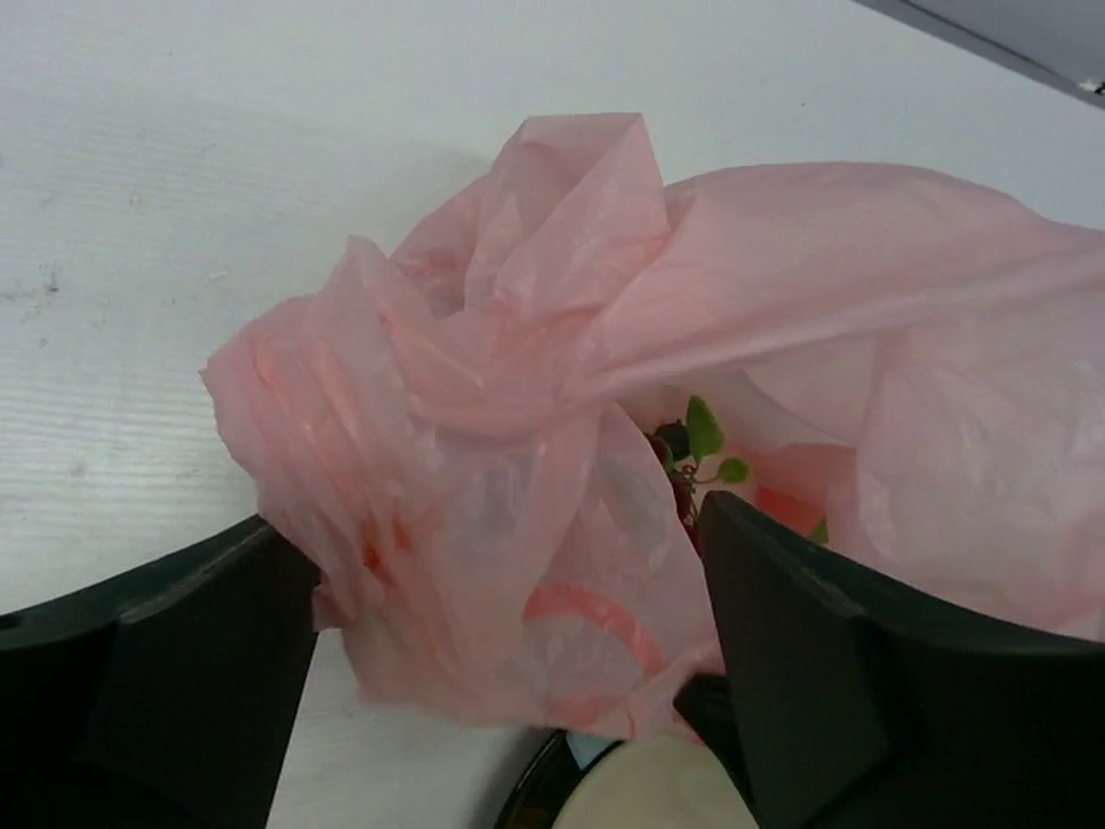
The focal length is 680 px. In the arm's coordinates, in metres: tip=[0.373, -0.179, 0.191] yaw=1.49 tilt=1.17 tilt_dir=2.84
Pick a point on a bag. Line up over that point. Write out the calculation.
Bag: at (373, 422)
Going straight down, the gripper lands at: (357, 541)
Offset right in the image ≈ -0.034 m (measured parallel to the ground, though from here the point appears right of the landing spot)
Offset up in the image ≈ 0.012 m
Image right, in the arm's axes = (cos(yaw), sin(yaw)) = (cos(1.49), sin(1.49)) = (0.081, 0.997)
Image up, in the arm's axes = (-sin(yaw), cos(yaw)) = (-0.997, 0.081)
Move = offset right * image right + offset up * image up = -0.034 * (0.081, 0.997) + 0.012 * (-0.997, 0.081) = (-0.015, -0.033) m
Target = tip + move = (0.373, -0.179) + (-0.015, -0.033) = (0.358, -0.212) m
Distance to move = sqrt((-0.015)^2 + (-0.033)^2) = 0.036 m
Lined up already (within 0.02 m)? 0.036 >= 0.02, so no
